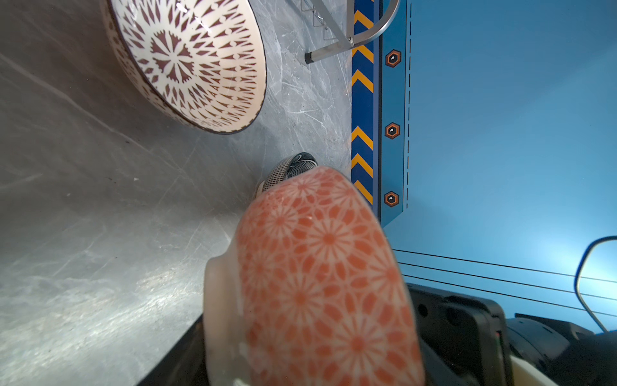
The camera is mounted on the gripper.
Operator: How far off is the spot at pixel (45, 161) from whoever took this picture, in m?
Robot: around 0.119 m
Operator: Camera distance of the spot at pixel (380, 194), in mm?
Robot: around 682 mm
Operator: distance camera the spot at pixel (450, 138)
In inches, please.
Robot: around 23.0 in
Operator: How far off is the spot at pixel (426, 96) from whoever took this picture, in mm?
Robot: around 605 mm
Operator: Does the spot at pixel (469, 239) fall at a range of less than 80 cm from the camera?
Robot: yep
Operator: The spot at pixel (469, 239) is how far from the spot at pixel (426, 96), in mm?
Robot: around 384 mm
